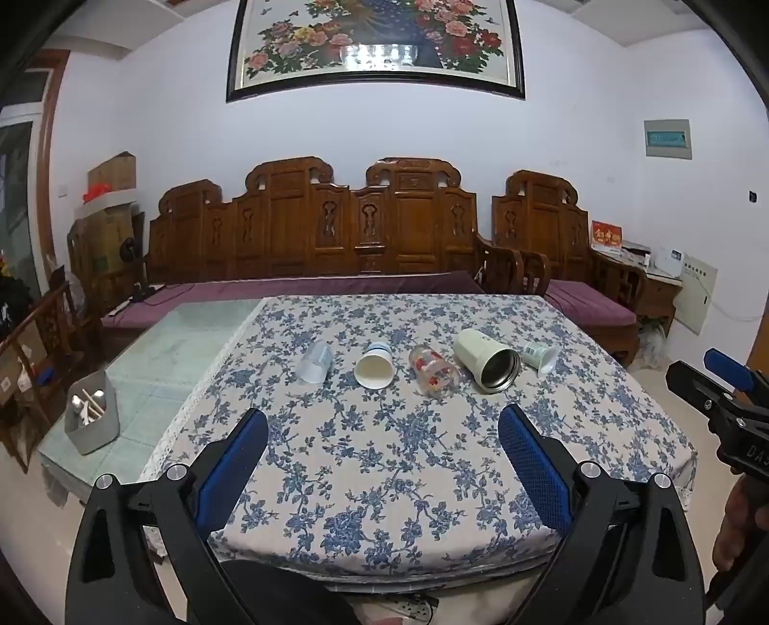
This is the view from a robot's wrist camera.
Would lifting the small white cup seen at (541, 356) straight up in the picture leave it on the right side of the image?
yes

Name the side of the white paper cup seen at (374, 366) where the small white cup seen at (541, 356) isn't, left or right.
left

